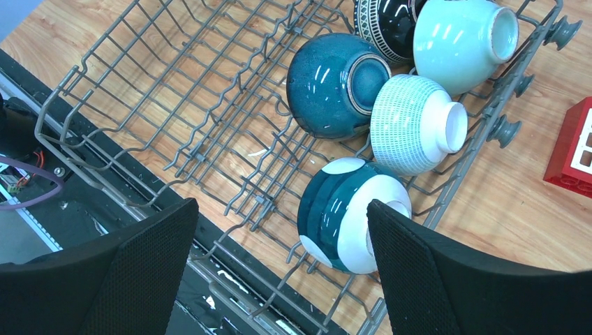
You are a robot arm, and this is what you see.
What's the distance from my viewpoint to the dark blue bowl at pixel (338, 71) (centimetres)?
28.8 cm.
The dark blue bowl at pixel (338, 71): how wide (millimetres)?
I'd put it at 95 mm.
